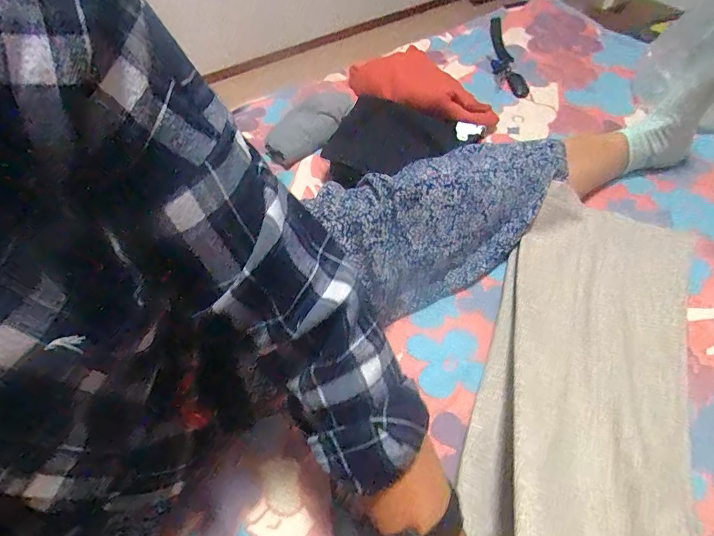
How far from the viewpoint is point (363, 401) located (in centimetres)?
26.5

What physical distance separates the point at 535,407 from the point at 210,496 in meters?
0.33

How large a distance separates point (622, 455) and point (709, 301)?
0.27m

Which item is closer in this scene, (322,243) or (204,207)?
(204,207)

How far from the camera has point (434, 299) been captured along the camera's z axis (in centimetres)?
52.9

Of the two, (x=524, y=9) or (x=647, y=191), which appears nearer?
(x=647, y=191)

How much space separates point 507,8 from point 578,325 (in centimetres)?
79.4

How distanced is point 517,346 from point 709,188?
0.46 meters

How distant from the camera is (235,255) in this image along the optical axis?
0.21 meters

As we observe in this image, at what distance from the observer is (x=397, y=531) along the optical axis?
10.76 inches

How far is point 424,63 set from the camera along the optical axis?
0.78m

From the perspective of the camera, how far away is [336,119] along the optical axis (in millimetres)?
696

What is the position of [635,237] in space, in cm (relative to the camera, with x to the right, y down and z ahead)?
(38.4, -4.2, 55.9)

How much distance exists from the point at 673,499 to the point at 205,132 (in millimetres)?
490

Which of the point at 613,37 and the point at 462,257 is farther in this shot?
the point at 613,37

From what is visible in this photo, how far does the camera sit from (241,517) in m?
0.40

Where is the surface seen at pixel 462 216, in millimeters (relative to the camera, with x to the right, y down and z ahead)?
(130, -63, 500)

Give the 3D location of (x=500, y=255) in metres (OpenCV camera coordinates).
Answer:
(0.195, -0.016, 0.549)

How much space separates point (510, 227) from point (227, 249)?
0.43 metres

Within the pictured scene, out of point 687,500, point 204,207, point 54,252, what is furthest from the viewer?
point 687,500

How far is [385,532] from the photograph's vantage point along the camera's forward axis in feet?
0.91

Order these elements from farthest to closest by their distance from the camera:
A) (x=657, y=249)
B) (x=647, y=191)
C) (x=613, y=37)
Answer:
(x=613, y=37), (x=647, y=191), (x=657, y=249)

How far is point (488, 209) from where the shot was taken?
51.4cm
